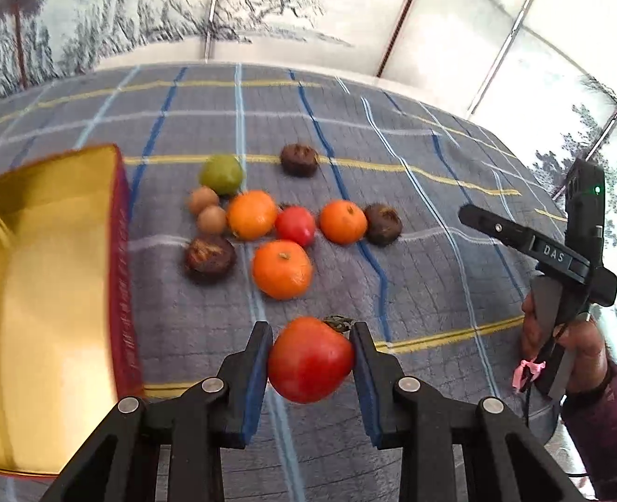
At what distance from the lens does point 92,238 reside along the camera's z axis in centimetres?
18.5

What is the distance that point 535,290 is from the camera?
19.5 centimetres

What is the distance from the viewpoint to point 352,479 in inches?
5.20

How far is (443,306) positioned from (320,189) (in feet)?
0.53

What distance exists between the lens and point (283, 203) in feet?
0.85

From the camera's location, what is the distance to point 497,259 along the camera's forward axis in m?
0.29

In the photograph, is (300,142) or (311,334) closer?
(311,334)

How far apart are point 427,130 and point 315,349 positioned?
0.44 metres

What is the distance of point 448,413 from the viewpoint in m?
0.06

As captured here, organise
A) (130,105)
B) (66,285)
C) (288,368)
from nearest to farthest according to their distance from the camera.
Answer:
(288,368) → (66,285) → (130,105)

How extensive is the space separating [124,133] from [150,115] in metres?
0.05

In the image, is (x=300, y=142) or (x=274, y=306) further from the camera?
(x=300, y=142)

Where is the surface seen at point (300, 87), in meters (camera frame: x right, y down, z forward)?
(-0.015, -0.282, 0.439)

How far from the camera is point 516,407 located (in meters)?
0.18

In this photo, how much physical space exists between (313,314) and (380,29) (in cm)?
79.5

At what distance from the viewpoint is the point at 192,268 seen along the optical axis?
0.18 metres

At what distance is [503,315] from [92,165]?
0.42 metres

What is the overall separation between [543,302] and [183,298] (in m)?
0.29

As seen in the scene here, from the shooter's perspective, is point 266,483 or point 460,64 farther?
point 460,64

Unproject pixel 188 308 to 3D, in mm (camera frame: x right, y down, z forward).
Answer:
(-80, 38, 177)

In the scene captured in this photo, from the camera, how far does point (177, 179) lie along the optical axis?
0.803 ft

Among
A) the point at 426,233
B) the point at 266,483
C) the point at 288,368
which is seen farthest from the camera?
the point at 426,233

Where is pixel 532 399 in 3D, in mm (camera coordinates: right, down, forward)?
(219, 143, 187)
